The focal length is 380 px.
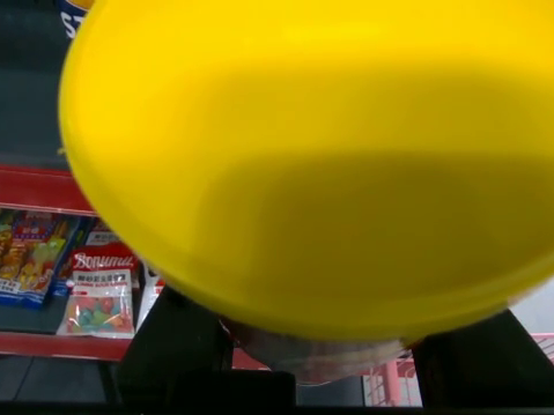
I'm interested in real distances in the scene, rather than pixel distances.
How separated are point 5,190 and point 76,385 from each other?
81.7 centimetres

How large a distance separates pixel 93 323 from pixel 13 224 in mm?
259

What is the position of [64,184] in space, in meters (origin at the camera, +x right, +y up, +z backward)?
(-0.183, 0.020, -0.333)

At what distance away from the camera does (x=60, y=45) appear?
474 mm

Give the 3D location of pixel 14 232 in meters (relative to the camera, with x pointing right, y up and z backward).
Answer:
(-0.494, -0.048, -0.728)

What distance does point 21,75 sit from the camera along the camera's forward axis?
0.42 m

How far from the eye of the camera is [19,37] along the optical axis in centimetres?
47.6

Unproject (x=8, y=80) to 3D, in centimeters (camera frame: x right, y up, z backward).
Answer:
(-28.7, 13.6, -41.5)

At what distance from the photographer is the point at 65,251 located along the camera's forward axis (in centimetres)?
72.4

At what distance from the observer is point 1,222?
73.8cm

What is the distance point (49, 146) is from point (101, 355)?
44.9 centimetres

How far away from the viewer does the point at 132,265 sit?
0.70 metres

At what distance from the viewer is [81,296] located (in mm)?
680

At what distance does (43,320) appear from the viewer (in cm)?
66.7

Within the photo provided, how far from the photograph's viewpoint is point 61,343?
657mm

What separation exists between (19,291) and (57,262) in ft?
0.24
